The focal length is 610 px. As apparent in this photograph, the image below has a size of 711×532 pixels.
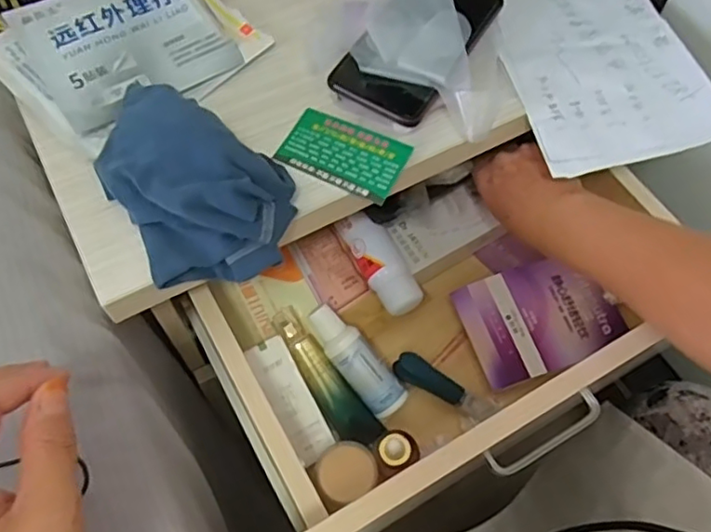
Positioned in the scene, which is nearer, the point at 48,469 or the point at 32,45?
the point at 48,469

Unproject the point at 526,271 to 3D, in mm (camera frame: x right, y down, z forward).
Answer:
(159, 5, 570)

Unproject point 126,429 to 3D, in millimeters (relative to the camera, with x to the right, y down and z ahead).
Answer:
(-141, 100, 376)

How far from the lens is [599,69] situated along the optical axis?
491mm

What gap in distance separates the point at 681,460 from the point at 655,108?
0.933ft

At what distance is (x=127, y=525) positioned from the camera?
0.344 meters

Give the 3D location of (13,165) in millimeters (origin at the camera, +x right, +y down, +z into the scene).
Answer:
(-249, -73, 446)

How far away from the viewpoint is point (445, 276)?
0.593 metres

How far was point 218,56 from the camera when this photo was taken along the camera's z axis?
0.483m

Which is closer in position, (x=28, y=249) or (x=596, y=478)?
(x=28, y=249)

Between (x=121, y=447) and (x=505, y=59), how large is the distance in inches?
15.71

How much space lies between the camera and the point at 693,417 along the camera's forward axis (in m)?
0.523

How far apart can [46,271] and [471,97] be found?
0.315 metres

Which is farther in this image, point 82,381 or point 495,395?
point 495,395

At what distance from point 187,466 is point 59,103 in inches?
10.91

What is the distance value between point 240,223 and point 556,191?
23.9 cm

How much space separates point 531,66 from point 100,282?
0.363 metres

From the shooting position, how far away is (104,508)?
343 mm

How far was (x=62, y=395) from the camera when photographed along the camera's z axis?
270 mm

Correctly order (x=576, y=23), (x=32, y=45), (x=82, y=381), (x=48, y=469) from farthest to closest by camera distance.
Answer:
(x=576, y=23)
(x=32, y=45)
(x=82, y=381)
(x=48, y=469)

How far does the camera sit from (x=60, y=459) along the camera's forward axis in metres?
0.256

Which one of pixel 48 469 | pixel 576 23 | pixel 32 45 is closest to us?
pixel 48 469

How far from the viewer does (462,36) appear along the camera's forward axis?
46.2cm
